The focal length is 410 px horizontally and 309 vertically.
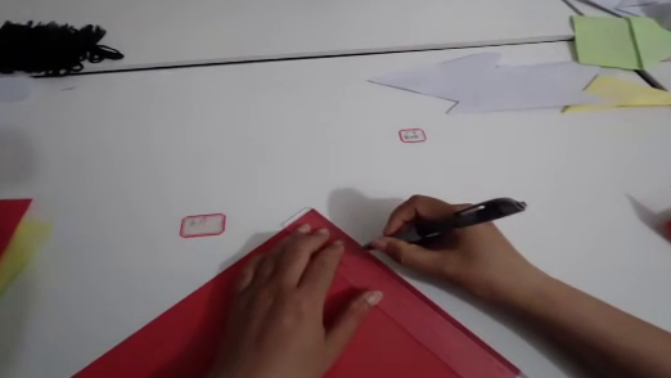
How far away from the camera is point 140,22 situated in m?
0.527

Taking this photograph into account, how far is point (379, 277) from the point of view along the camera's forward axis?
1.175 feet

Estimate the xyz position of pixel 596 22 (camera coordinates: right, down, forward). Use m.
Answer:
(0.371, -0.308, 0.508)

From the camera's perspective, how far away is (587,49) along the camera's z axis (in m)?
0.493

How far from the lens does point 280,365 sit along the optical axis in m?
0.296

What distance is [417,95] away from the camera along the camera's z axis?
0.456 metres

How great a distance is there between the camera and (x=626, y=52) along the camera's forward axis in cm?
49.0

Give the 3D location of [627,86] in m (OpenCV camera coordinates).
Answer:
(0.364, -0.167, 0.470)

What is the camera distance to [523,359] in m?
0.329

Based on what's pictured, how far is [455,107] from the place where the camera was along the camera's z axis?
0.453m

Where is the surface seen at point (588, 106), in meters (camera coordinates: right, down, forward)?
(0.296, -0.127, 0.450)

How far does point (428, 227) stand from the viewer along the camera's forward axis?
0.312 meters

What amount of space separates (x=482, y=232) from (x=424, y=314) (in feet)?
0.320
